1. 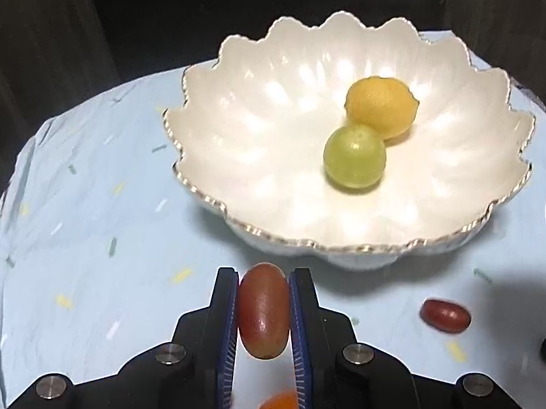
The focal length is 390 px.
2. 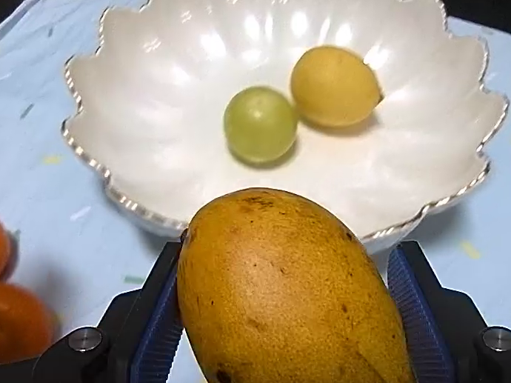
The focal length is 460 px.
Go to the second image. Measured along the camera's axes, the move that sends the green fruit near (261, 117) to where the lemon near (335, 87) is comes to 4.6cm to the right, 2.0cm up and 1.5cm forward.
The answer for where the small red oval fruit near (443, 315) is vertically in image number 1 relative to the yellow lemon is down.
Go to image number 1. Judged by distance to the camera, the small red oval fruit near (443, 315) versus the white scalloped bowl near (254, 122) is closer.
